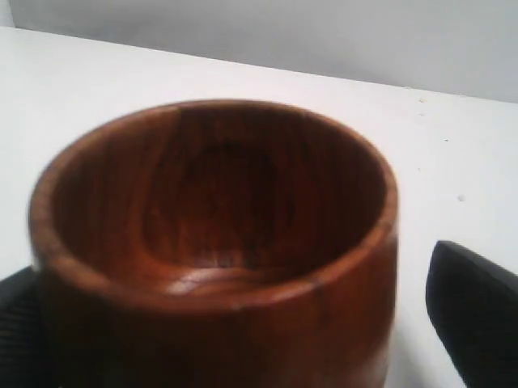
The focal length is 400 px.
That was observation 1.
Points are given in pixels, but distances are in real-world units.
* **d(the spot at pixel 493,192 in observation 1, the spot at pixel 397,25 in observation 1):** 17.9 cm
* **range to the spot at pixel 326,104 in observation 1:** 31.9 cm
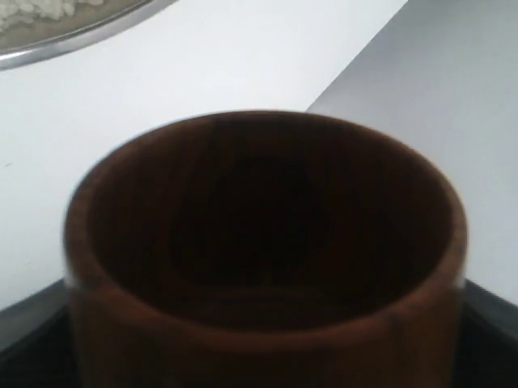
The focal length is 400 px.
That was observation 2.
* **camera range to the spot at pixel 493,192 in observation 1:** 22.6 cm
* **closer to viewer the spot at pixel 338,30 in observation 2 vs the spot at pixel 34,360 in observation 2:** the spot at pixel 34,360 in observation 2
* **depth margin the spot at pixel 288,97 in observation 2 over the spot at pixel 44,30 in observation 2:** 28.5 cm
